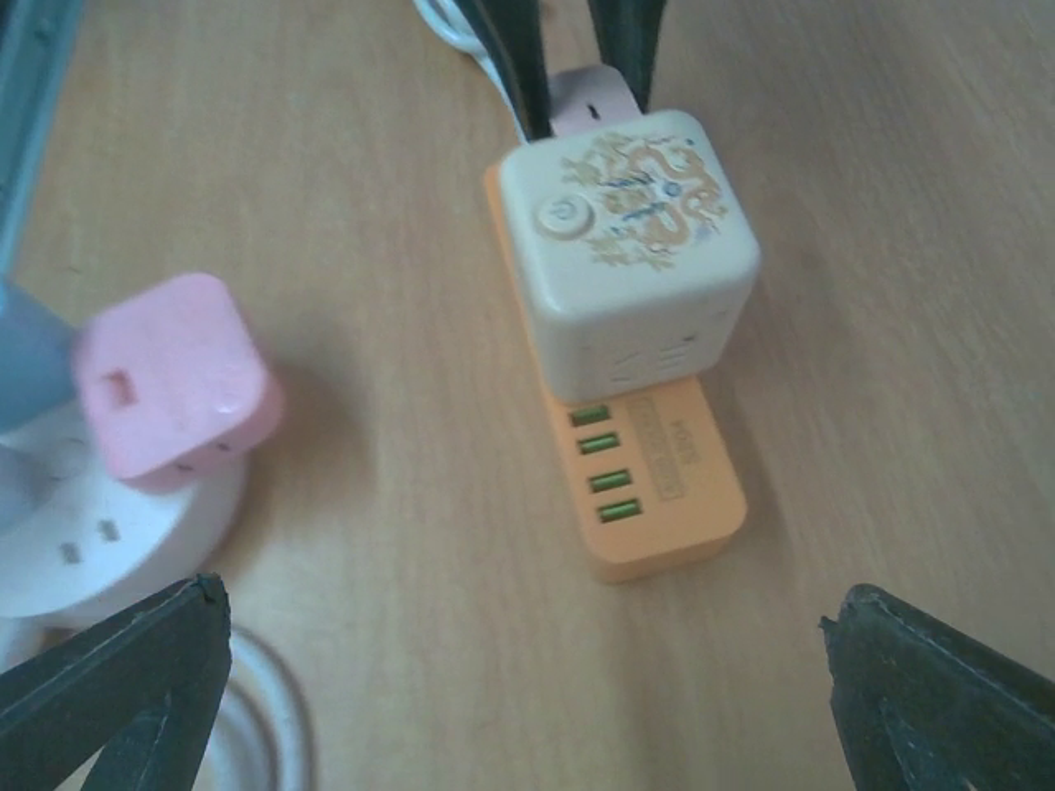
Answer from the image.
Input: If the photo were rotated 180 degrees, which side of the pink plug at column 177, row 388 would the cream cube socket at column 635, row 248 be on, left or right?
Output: left
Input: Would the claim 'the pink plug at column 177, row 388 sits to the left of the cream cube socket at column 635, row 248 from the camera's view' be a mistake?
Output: no
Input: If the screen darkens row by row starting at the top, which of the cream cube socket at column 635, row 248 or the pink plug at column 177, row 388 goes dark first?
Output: the cream cube socket
